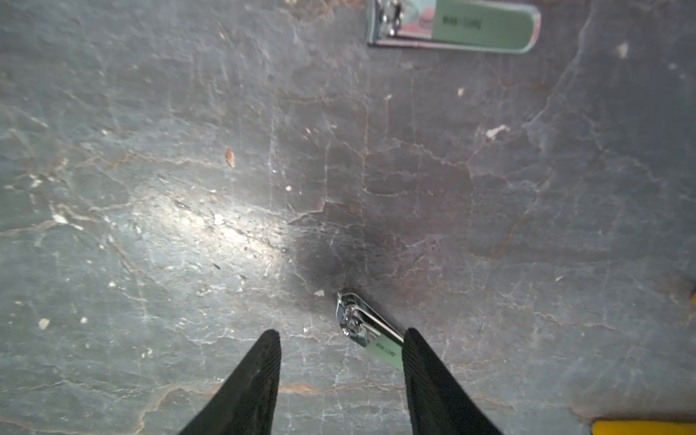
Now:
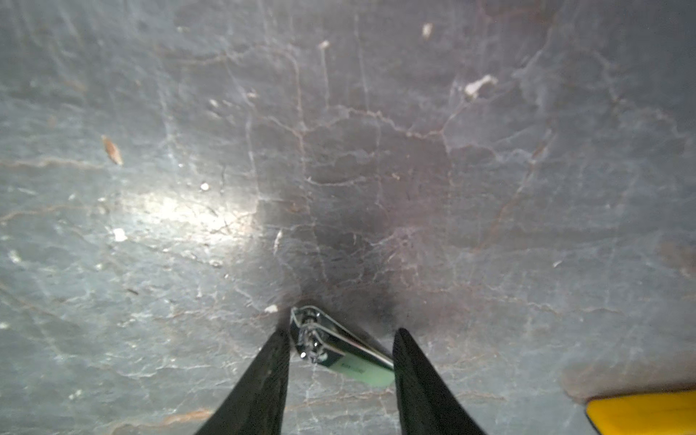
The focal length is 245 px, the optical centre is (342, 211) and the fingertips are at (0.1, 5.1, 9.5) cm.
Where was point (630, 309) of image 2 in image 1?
[627, 329]
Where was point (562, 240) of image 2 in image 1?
[563, 258]
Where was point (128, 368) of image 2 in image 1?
[195, 334]
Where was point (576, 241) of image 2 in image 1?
[575, 260]
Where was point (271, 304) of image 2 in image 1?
[320, 289]
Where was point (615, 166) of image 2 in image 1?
[604, 200]
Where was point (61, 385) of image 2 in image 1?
[138, 343]
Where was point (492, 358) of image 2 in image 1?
[502, 363]
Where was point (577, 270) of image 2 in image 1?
[576, 286]
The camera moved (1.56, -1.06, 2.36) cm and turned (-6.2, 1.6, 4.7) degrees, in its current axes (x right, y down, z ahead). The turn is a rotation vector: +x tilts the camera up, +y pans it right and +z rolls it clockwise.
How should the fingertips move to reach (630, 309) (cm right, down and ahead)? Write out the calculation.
In image 1: (627, 329)
Lens distortion: small
Corrected for the turn = (627, 329) rotated by (6.2, -1.6, -4.7) degrees = (608, 273)
Shift in y = 273 − 309 = -36 px
Pixels from centre = 273 − 211 = 62 px
Depth = (focal length × move down − pixels from centre × move ahead) ÷ shift = (245 × (-1.06) − 62 × 2.36) ÷ (-36) = (-259.7 − 146.32) ÷ (-36) = -406.02 ÷ (-36) = 11.3 cm
Right of the camera ≈ 13.4 cm
Down from the camera ≈ 4.2 cm
Offset = (right, down, depth) − fingertips = (13.4, 4.2, 11.3) − (0.1, 5.1, 9.5) = (13.3, -0.9, 1.8) cm
Between the fingers? no
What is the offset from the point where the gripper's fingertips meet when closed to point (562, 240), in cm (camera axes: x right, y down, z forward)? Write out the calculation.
In image 1: (563, 258)
Lens distortion: small
Corrected for the turn = (563, 258) rotated by (6.2, -1.6, -4.7) degrees = (551, 213)
Shift in y = 213 − 240 = -27 px
Pixels from centre = 213 − 211 = 2 px
Depth = (focal length × move down − pixels from centre × move ahead) ÷ shift = (245 × (-1.06) − 2 × 2.36) ÷ (-27) = (-259.7 − 4.72) ÷ (-27) = -264.42 ÷ (-27) = 9.8 cm
Right of the camera = (x − centre x) × depth ÷ focal length = (562 − 342) × 9.8 ÷ 245 = 8.8 cm
Down from the camera = (y − centre y) × depth ÷ focal length = (240 − 211) × 9.8 ÷ 245 = 1.2 cm
Offset = (right, down, depth) − fingertips = (8.8, 1.2, 9.8) − (0.1, 5.1, 9.5) = (8.7, -3.9, 0.3) cm
Between the fingers? no
